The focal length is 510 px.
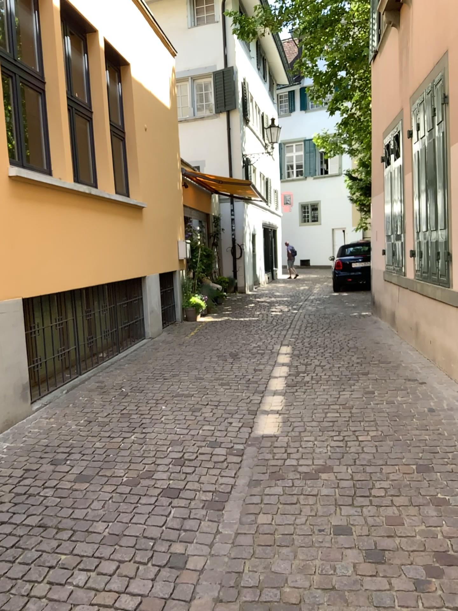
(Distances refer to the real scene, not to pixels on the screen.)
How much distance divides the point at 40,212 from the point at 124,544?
3095 mm

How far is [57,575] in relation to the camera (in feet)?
7.45

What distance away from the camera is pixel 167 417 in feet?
13.9

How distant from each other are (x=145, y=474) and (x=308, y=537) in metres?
1.17

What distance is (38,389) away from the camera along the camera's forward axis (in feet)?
15.9

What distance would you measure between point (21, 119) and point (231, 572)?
12.6 feet

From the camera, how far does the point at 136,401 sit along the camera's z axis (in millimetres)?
4652

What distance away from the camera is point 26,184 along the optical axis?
4.41 metres

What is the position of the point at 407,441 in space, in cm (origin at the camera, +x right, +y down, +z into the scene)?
(121, 94, 349)

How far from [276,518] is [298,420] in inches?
57.5

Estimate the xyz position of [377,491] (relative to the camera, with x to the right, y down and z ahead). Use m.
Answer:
(0.82, 1.05, 2.85)

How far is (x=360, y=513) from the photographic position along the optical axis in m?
2.65

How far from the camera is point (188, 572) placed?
226 cm

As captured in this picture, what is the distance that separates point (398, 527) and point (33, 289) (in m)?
3.46

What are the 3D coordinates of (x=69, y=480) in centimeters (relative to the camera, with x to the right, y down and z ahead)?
(-100, 109, 317)

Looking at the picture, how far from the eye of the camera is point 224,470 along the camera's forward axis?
327 cm

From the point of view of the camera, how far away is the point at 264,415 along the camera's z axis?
13.9 feet
